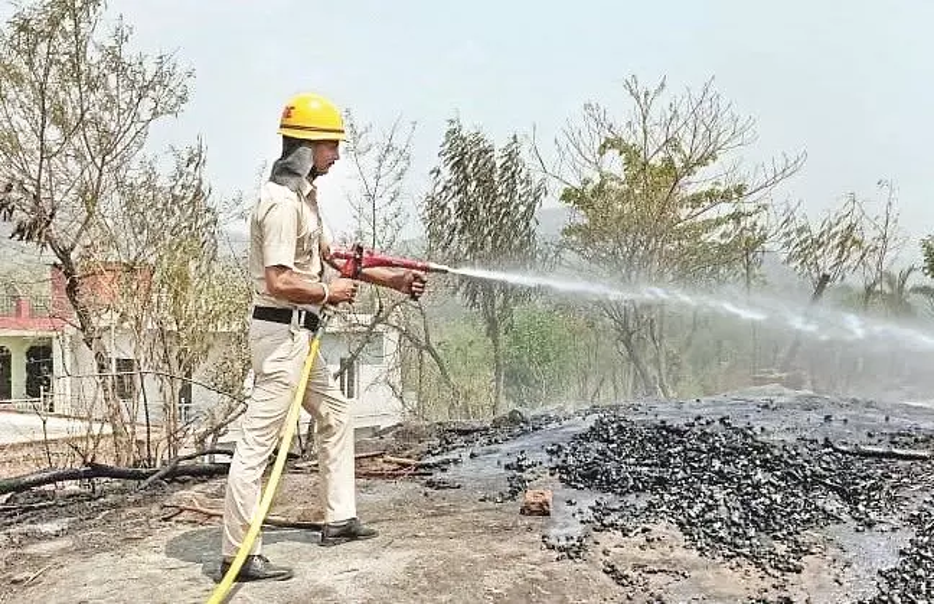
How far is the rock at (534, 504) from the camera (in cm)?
556.2
